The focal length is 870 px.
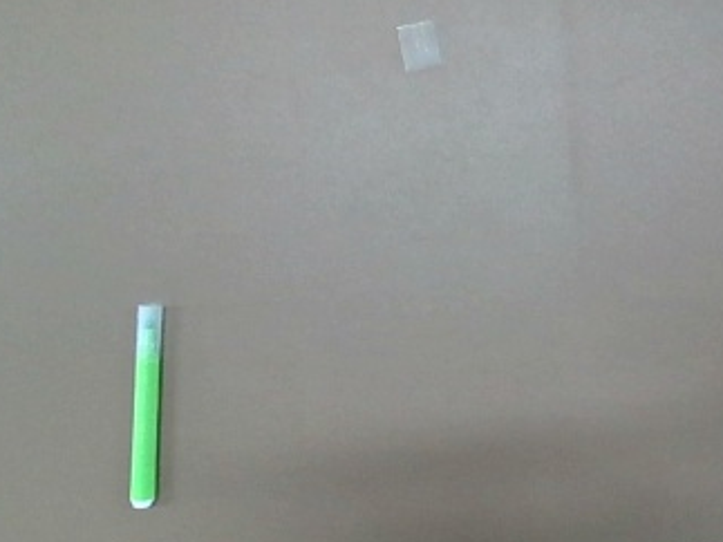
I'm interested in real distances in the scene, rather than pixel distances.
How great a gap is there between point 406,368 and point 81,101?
27.7cm

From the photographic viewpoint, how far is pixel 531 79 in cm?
54.8

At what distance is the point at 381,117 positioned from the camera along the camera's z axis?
56.4cm

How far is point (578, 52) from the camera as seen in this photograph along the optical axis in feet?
1.78

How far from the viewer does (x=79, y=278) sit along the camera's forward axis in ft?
1.97

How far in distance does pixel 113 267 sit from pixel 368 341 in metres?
0.17

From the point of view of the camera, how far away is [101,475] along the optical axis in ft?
1.98

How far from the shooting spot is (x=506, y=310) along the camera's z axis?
1.826 ft

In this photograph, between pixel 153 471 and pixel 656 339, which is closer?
pixel 656 339

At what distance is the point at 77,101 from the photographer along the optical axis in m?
0.60

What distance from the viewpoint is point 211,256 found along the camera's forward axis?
586 mm

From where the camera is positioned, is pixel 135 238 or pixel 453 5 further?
pixel 135 238

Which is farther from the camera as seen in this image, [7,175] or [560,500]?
[7,175]

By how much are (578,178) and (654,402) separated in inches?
6.02

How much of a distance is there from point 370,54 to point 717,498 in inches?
14.37

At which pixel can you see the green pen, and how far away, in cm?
(146, 406), 58.9 cm

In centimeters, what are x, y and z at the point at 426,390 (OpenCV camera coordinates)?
(4.3, 7.8, 56.7)

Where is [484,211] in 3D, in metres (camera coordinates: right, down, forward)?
(0.080, -0.038, 0.556)
